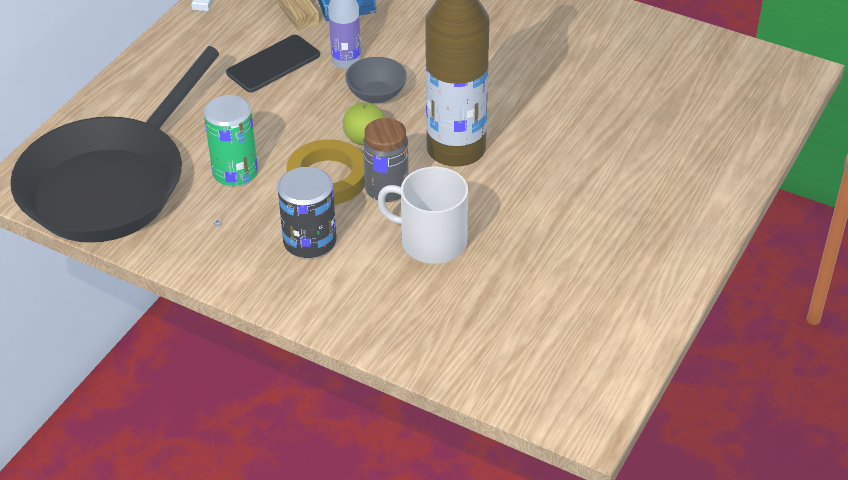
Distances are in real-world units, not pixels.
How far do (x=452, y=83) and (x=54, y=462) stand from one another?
1302mm

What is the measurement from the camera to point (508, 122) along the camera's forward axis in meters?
2.295

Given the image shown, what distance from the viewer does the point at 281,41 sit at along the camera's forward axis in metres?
2.424

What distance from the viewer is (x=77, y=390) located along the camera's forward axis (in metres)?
3.083

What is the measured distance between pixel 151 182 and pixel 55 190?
0.449ft

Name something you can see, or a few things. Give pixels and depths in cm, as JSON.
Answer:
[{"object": "can", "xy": [307, 212], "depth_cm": 203.0}, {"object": "pan", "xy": [104, 170], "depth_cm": 222.1}]

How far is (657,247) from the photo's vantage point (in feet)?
6.913

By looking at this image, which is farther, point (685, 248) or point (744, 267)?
point (744, 267)

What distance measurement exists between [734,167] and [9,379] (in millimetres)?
1434

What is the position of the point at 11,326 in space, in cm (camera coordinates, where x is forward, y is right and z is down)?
(281.0, -75.8, 15.9)

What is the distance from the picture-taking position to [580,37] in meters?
2.439

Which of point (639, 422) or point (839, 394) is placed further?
point (839, 394)

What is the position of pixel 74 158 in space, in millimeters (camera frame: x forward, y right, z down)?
(2239, -512, -119)

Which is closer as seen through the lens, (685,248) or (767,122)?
(685,248)

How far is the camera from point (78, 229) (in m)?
2.135

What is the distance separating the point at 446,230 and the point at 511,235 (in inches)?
4.76

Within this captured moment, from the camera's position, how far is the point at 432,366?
1960 mm

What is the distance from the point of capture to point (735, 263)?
2.111m
